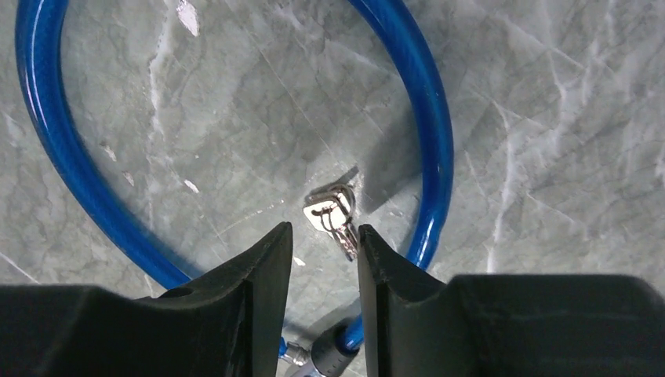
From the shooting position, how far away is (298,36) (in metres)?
0.120

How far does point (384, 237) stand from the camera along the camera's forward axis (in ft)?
0.546

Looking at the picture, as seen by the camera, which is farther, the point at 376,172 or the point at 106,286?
the point at 106,286

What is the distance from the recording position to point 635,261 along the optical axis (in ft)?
0.513

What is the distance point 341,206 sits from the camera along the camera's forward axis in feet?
0.500

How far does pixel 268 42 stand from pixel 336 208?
70 mm

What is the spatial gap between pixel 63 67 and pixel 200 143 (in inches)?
2.37

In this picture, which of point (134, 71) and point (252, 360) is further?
point (134, 71)

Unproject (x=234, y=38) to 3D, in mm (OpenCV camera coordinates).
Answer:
(-38, -54, 123)

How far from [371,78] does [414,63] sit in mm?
18

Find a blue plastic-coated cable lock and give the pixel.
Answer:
(439, 103)

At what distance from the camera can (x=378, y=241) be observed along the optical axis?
0.382 feet

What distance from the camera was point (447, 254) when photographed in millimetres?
168

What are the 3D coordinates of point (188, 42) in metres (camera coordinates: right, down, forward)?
(-0.056, -0.053, 0.125)

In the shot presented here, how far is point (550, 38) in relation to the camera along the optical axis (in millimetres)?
111

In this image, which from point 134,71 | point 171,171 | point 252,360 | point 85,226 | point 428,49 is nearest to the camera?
point 252,360

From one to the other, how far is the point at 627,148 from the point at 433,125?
7.6 cm

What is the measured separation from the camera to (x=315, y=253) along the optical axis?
0.178m
